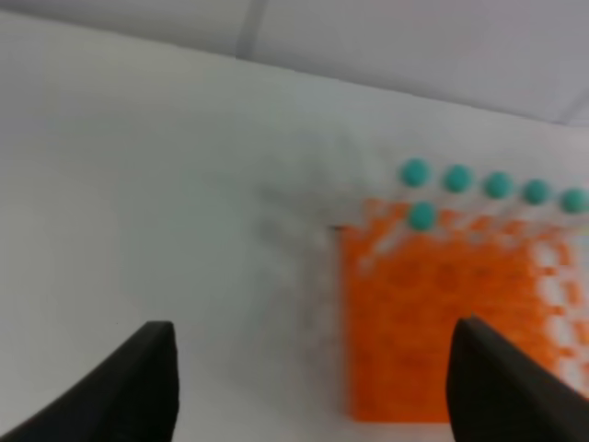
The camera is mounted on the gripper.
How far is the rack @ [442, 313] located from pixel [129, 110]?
The distance is about 321 millimetres.
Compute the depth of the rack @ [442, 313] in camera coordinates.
About 469 millimetres from the camera.
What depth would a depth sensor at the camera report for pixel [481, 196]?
Approximately 452 millimetres.
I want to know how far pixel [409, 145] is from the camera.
Estimated at 602 millimetres.
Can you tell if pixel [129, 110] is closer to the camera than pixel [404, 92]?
Yes.
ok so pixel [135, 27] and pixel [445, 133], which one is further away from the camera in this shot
Pixel [445, 133] is farther.
